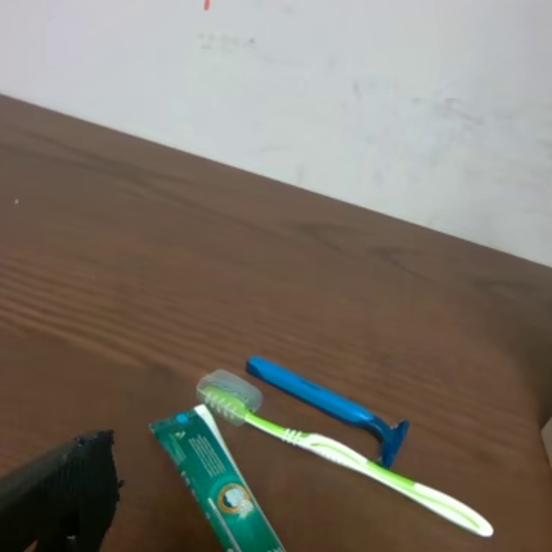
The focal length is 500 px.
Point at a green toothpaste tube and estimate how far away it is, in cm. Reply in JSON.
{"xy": [189, 436], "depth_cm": 26.9}
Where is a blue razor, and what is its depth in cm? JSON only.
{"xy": [267, 370], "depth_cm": 32.7}
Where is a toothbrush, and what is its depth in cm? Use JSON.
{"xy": [223, 400], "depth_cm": 29.4}
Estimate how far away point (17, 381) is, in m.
0.277
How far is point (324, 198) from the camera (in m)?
0.609
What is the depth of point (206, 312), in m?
0.373
